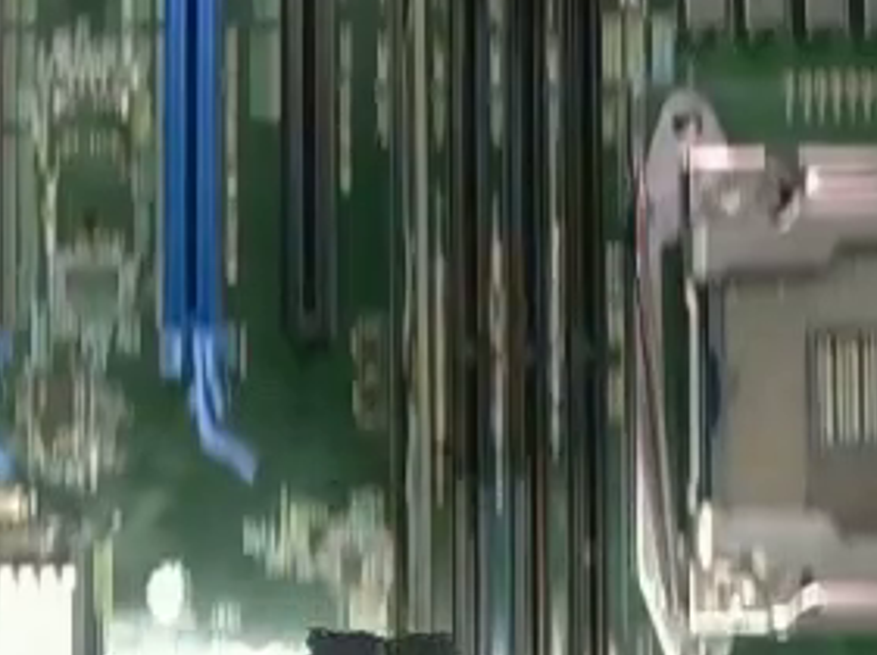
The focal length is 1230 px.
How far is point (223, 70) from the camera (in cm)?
22.2
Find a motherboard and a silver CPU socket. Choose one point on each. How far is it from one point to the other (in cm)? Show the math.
Motherboard: at (572, 113), depth: about 21.9 cm
Silver CPU socket: at (866, 431), depth: about 21.4 cm
Difference in the image plane: about 7.6 cm
Depth difference = 21.9 - 21.4 = 0.5 cm
Total distance = sqrt(difference in the image plane^2 + depth difference^2) = sqrt(7.6^2 + 0.5^2) = 7.6 cm
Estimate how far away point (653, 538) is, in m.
0.215
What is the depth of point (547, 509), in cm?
21.6
